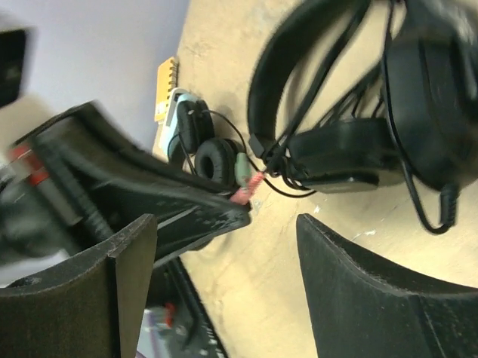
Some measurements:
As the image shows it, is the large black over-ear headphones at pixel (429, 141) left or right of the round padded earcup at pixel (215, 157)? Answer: Right.
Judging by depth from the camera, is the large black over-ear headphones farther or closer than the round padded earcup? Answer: Closer.
